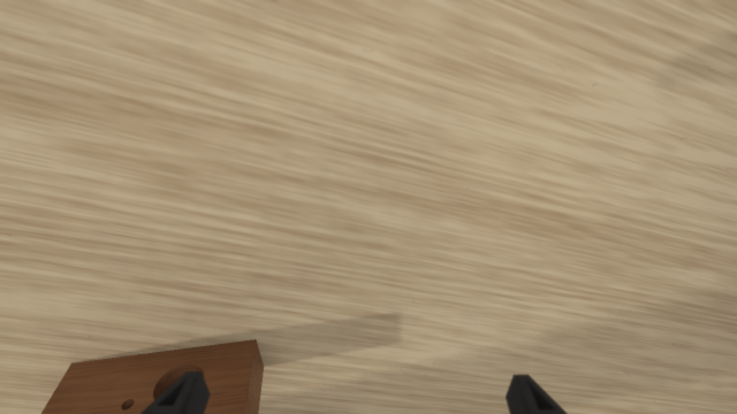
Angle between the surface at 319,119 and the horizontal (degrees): 0°
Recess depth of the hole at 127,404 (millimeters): 5 millimeters
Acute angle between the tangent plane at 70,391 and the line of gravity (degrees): 0°
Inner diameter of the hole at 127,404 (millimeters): 7 millimeters
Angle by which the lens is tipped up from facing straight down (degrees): 32°
